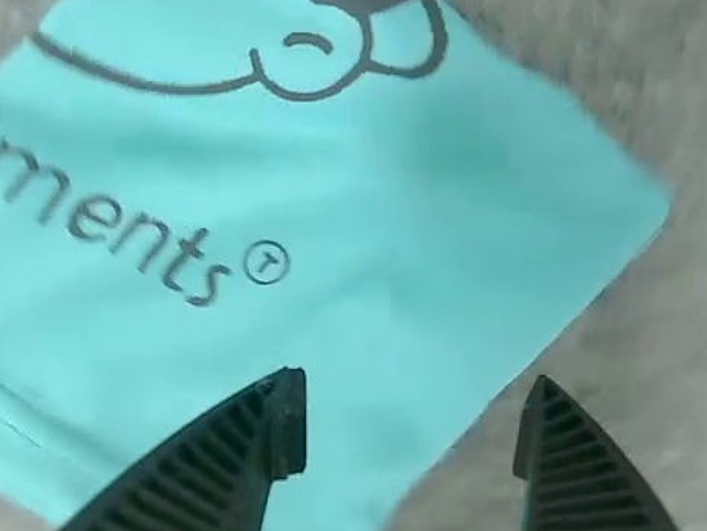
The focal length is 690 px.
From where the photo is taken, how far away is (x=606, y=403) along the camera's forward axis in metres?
0.209

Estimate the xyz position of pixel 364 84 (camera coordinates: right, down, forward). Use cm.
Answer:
(0.3, -4.9, 19.0)

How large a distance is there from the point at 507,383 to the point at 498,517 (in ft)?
0.144

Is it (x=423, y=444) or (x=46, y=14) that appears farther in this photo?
(x=423, y=444)

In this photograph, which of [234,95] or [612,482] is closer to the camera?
[612,482]

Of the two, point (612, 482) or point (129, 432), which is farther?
point (129, 432)

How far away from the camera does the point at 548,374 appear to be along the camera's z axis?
0.678 feet

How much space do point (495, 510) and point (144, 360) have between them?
11.6cm

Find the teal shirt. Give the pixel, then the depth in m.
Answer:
(309,170), 0.194 m

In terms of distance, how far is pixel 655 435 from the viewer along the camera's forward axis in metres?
0.211

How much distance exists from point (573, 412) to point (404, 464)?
0.106 meters

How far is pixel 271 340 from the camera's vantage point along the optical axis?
20.2 cm

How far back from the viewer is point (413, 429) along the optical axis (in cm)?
20.9

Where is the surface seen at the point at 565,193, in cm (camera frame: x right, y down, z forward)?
(6.0, -2.0, 19.7)

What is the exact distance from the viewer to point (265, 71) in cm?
18.9

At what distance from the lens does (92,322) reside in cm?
19.9

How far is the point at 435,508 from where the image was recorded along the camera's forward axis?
21.3 cm

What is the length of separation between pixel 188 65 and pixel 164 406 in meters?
0.098
